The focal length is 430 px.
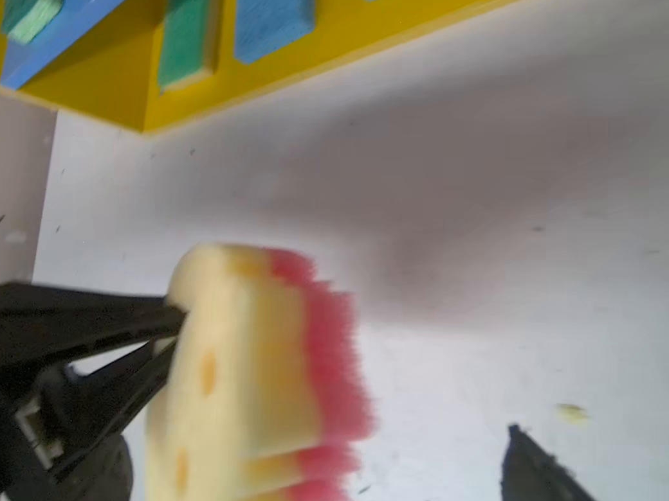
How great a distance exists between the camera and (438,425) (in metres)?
0.24

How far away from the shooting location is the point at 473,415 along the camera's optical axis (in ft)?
0.75

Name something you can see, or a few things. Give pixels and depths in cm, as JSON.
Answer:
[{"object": "sponge", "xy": [237, 415], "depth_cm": 11.6}]

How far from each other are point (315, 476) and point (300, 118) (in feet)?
0.83

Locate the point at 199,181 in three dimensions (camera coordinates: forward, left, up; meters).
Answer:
(0.399, 0.127, 0.062)

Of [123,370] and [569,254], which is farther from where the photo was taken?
[569,254]

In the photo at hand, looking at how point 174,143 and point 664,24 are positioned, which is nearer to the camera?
point 664,24

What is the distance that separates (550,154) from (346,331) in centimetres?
14.7

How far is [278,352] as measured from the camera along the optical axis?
0.12 metres

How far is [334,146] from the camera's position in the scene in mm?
299

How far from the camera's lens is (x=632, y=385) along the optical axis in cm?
18.9

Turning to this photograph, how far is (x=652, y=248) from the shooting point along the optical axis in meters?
0.19

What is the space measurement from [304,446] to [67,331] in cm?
9.5

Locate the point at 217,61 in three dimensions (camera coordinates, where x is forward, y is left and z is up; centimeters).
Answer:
(37.7, 10.6, 16.2)

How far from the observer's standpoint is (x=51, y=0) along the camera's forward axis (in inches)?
10.27

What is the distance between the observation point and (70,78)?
1.297ft

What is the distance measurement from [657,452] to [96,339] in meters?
0.22
